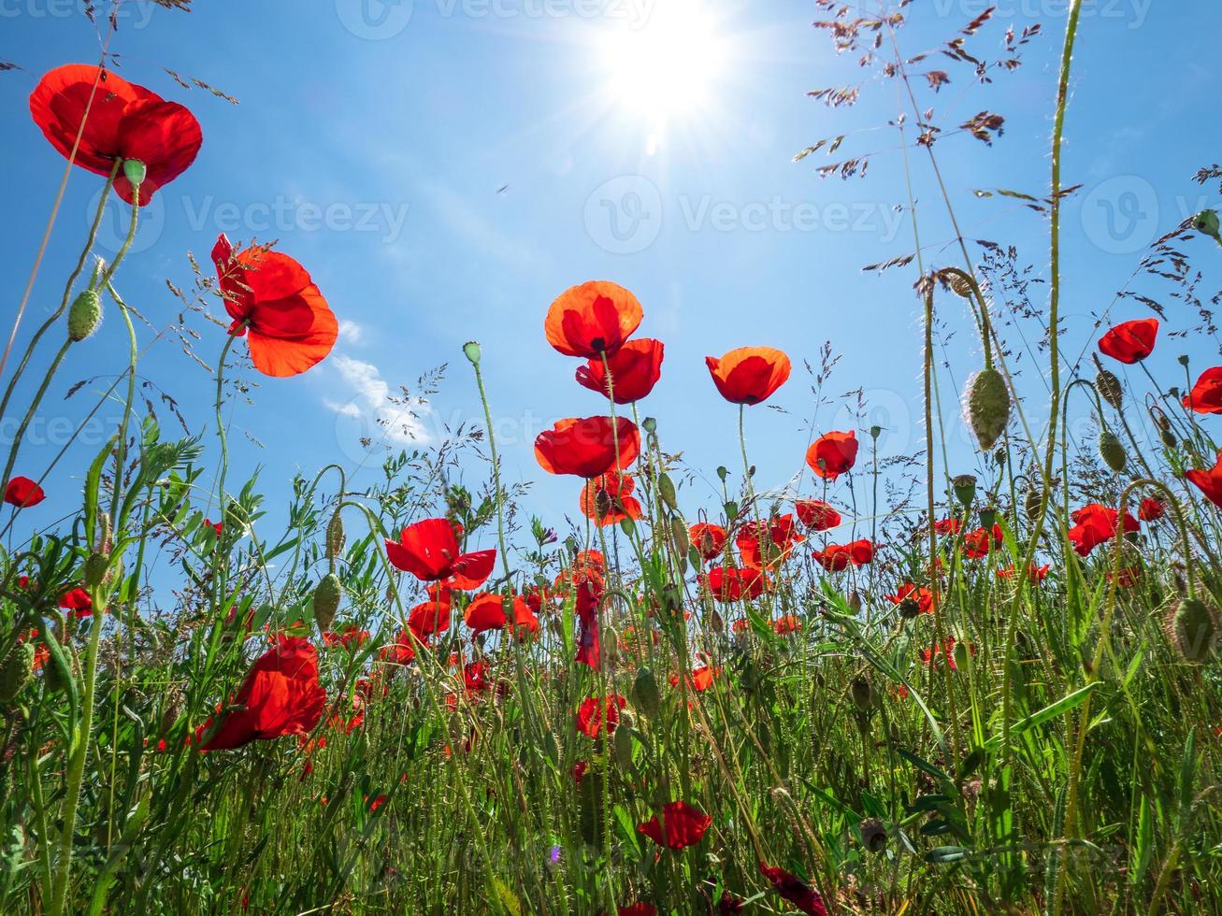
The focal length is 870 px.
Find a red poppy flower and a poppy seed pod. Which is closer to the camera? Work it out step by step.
Red poppy flower: at (115, 126), depth: about 31.7 cm
Poppy seed pod: at (986, 407), depth: about 25.8 cm
Comparison: 25.8 < 31.7
Answer: poppy seed pod
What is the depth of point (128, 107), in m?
0.32
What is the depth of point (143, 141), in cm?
32.0
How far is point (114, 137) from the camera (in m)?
0.32
